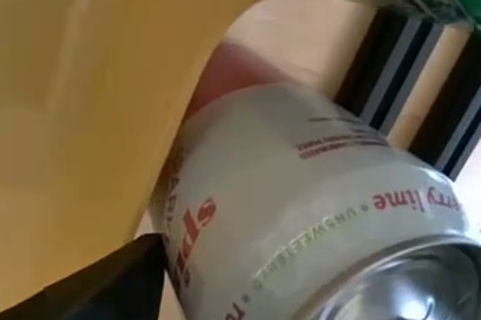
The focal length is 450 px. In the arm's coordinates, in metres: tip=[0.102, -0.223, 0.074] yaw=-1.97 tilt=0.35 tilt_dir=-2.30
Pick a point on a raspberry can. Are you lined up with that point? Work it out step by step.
Raspberry can: at (338, 273)
Going straight down, the gripper lands at: (318, 260)
Gap right in the image: about -0.010 m (measured parallel to the ground, though from here the point appears right of the landing spot)
Gap up in the image: about 0.019 m (measured parallel to the ground, though from here the point appears below the landing spot)
Image right, in the arm's axes = (cos(yaw), sin(yaw)) = (cos(-1.97), sin(-1.97)) = (-0.389, -0.921)
Image up, in the arm's axes = (-sin(yaw), cos(yaw)) = (0.921, -0.389)
Move = gap right * image right + gap up * image up = -0.010 * (-0.389, -0.921) + 0.019 * (0.921, -0.389) = (0.021, 0.002) m
New position = tip + move = (0.102, -0.223) + (0.021, 0.002) = (0.123, -0.221) m
Length of the move = sqrt(0.021^2 + 0.002^2) = 0.021 m
Lined up (within 0.02 m)? 0.021 >= 0.02, so no
